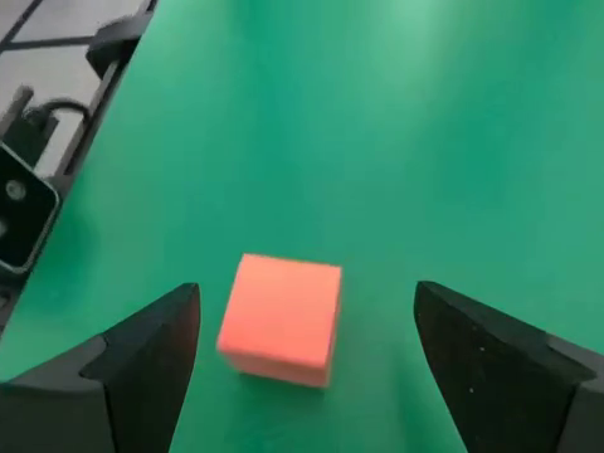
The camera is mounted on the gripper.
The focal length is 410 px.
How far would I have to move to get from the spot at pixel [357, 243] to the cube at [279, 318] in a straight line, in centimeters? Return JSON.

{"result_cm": 5.4}

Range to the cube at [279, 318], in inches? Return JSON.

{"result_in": 5.0}

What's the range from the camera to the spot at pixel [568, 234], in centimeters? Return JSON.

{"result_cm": 15.7}

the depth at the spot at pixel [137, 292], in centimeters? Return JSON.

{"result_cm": 16.5}

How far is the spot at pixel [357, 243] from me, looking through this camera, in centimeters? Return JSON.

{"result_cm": 16.6}

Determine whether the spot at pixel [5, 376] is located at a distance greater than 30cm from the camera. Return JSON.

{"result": false}

